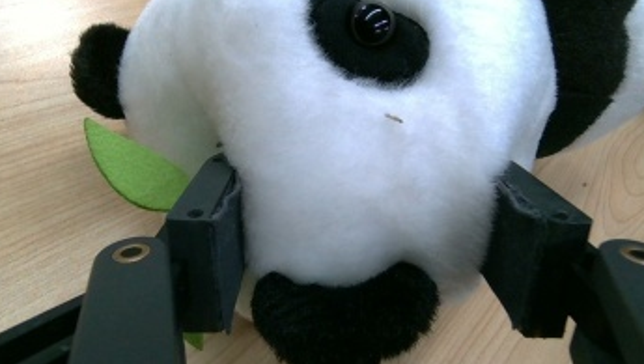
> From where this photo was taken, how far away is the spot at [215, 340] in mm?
132 millimeters
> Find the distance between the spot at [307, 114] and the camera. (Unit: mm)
94 millimeters
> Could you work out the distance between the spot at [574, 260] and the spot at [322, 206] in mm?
47 millimeters
